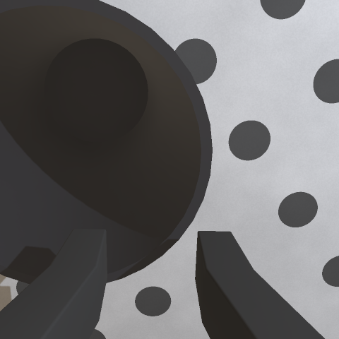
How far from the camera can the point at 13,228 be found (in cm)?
13.5

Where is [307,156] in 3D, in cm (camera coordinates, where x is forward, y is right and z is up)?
(23.0, 7.4, 0.7)

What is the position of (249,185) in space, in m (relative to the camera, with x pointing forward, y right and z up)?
(0.233, 0.044, -0.009)

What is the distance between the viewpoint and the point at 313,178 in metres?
0.234

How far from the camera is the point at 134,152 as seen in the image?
7.40 inches

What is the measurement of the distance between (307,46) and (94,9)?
0.467ft

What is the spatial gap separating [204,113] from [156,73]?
4.8 centimetres

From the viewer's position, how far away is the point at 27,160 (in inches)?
6.58

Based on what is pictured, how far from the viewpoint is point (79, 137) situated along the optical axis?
0.700 feet

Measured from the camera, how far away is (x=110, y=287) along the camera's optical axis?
0.823 ft

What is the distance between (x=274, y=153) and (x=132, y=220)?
0.113 m

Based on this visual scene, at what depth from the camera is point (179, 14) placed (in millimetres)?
200

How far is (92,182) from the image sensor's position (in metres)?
0.177

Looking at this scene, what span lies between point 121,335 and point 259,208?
0.120m

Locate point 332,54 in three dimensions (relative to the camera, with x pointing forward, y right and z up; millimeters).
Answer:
(212, 80, 57)

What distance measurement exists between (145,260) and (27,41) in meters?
0.086

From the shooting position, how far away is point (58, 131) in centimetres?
20.6
